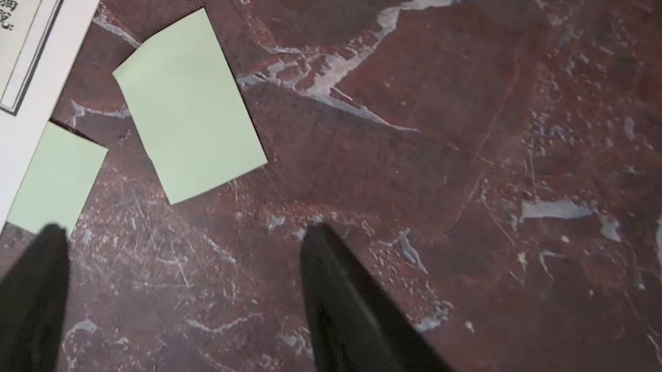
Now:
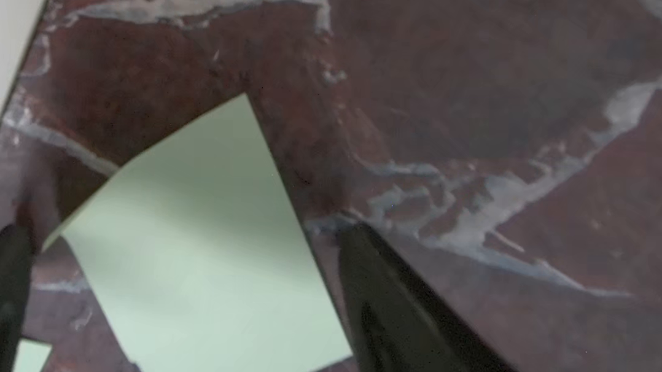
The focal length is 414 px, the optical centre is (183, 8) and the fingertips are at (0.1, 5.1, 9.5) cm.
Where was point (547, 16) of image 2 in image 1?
out of view
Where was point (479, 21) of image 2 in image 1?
out of view
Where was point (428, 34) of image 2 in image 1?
out of view
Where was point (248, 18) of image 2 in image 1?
out of view
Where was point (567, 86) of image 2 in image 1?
[356, 8]
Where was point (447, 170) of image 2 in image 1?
[305, 51]
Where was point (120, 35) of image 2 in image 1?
out of view
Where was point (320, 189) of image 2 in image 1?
[243, 61]
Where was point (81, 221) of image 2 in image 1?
[126, 74]
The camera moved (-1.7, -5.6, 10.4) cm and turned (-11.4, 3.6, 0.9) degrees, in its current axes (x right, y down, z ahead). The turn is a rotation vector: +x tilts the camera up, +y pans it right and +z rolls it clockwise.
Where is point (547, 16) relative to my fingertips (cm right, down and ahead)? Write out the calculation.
In image 1: out of view, so can't triangulate
Estimated depth: about 8.8 cm
Right of the camera = (x - centre x) * depth / focal length = (547 - 183) * 8.8 / 414 = 7.7 cm
Down from the camera = (y - centre y) * depth / focal length = (16 - 8) * 8.8 / 414 = 0.2 cm
Offset = (right, down, depth) - fingertips = (7.7, 0.2, 8.8) - (0.1, 5.1, 9.5) = (7.6, -4.9, -0.7) cm
Would closing now pinch that exact spot? no
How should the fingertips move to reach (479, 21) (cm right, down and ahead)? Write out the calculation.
In image 1: out of view, so can't triangulate
Estimated depth: about 8.8 cm
Right of the camera = (x - centre x) * depth / focal length = (479 - 183) * 8.8 / 414 = 6.3 cm
Down from the camera = (y - centre y) * depth / focal length = (21 - 8) * 8.8 / 414 = 0.3 cm
Offset = (right, down, depth) - fingertips = (6.3, 0.3, 8.8) - (0.1, 5.1, 9.5) = (6.2, -4.8, -0.7) cm
Would closing now pinch that exact spot? no
